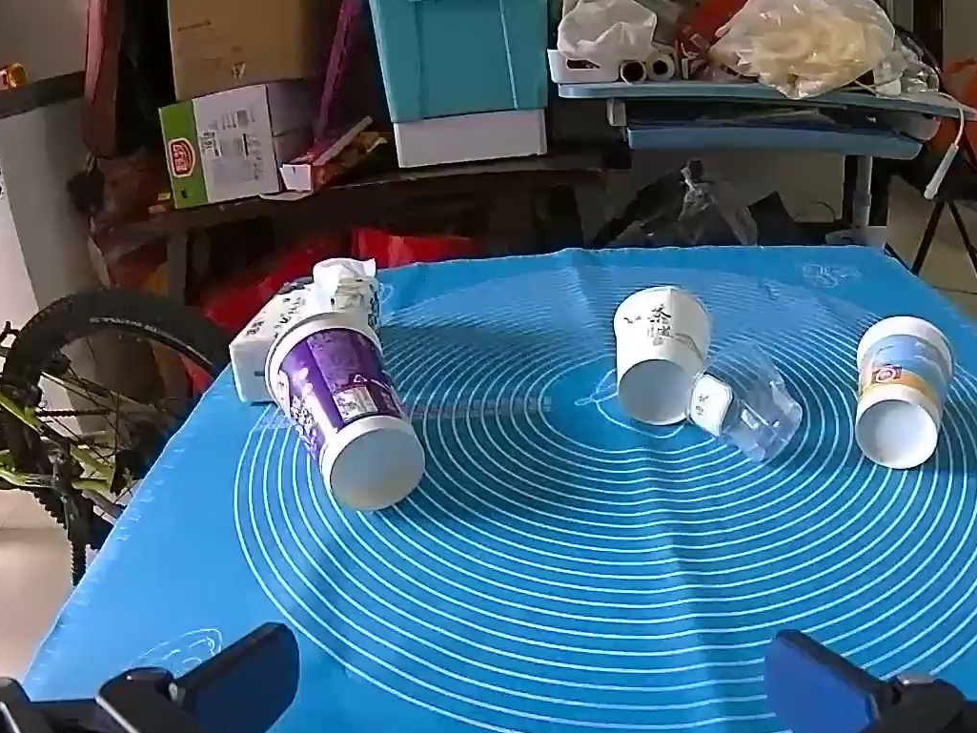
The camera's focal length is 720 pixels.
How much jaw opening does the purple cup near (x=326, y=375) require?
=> That'd be about 5.8 cm.
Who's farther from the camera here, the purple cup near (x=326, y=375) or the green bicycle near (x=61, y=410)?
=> The green bicycle, by depth.
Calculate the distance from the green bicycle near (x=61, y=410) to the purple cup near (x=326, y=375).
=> It's about 66.4 cm.
